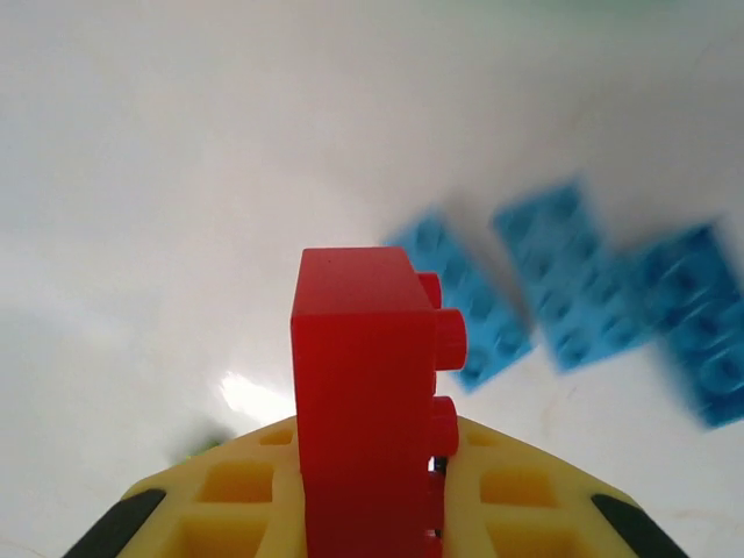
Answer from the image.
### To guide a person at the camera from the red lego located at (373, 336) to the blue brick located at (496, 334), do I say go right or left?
Right

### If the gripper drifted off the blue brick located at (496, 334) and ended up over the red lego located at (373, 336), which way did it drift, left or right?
Left

